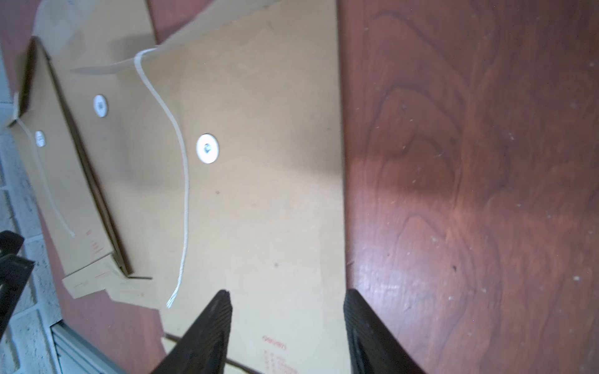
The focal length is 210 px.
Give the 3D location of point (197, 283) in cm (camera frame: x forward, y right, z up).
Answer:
(22.9, -10.0, -10.2)

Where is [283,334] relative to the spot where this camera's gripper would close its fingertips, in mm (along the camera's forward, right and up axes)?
(94, -5, -76)

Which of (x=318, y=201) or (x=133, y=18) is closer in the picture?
(x=318, y=201)

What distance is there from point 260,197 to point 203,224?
7.6 cm

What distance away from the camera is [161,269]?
0.830ft

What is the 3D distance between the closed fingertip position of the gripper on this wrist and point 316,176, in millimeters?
80

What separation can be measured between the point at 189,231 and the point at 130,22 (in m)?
0.198

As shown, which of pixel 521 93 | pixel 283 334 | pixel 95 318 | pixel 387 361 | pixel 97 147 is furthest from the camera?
pixel 95 318

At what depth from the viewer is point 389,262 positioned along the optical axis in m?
0.139

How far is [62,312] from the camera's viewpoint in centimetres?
44.0

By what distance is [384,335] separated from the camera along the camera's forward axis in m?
0.070

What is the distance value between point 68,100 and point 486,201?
1.467 ft

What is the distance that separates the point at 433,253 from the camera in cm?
12.7

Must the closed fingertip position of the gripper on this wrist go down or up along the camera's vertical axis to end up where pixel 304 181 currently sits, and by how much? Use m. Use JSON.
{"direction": "up", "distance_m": 0.052}

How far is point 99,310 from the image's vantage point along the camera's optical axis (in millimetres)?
356

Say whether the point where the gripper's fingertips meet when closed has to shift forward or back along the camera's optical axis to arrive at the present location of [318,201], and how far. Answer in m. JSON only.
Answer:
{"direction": "forward", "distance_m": 0.057}

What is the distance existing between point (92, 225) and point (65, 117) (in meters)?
0.144

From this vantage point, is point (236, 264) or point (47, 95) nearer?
point (236, 264)

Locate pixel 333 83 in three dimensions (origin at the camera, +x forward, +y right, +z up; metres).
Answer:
(0.134, 0.029, 0.060)

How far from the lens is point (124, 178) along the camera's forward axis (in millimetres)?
254

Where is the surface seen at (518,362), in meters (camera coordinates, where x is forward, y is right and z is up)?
(0.120, 0.131, -0.095)

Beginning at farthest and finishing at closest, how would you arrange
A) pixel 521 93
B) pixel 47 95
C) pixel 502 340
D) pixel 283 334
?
pixel 47 95 → pixel 283 334 → pixel 502 340 → pixel 521 93

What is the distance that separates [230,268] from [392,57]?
20.3 centimetres

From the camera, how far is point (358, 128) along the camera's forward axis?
0.435 ft

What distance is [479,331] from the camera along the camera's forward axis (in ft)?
0.409

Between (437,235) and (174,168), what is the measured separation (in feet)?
0.739
